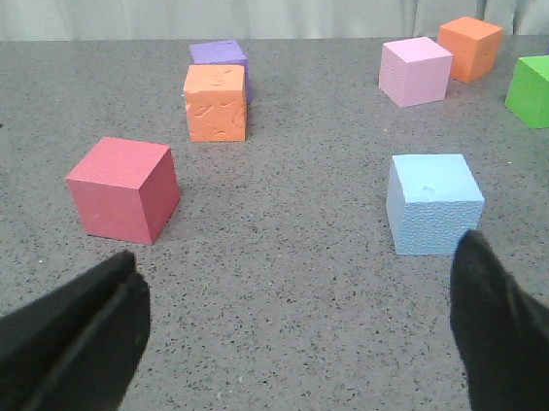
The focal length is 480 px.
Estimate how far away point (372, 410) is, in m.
0.292
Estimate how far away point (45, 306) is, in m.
0.074
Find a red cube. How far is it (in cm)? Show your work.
Pixel: (123, 187)
Opposite edges: (67, 181), (179, 197)
Apparent size = sqrt((179 - 67)^2 + (197 - 181)^2) = 113 px
True size: about 9.3 cm
Distance = focal length * true size / apparent size = 480 * 9.3 / 113 = 39.5 cm
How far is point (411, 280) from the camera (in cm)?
37.2
